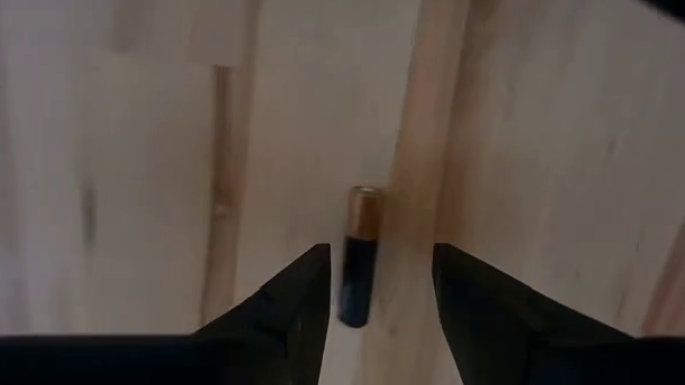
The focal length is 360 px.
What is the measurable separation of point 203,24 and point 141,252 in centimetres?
7.1

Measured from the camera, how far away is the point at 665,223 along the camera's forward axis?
0.358 ft

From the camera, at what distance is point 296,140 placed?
10.4 centimetres

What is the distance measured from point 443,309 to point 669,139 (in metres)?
0.083

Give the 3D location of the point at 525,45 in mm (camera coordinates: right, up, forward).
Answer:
(49, 40, 97)

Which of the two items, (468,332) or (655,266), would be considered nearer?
(468,332)

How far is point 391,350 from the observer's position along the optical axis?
4.76 inches

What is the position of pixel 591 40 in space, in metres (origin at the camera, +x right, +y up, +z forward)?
(0.067, 0.041, 0.097)

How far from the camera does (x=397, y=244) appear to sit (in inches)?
4.40

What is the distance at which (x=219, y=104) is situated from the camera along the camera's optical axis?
102 millimetres

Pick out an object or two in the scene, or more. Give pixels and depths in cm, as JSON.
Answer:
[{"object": "battery", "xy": [360, 259], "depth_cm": 11.1}]

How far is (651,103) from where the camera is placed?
101 mm

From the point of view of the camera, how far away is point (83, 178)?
0.353ft

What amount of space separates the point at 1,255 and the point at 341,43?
0.124m

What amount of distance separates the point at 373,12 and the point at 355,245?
6.5 centimetres

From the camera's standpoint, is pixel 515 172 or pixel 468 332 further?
pixel 515 172

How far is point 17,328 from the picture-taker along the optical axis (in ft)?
0.395

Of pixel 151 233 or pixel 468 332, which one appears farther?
pixel 151 233
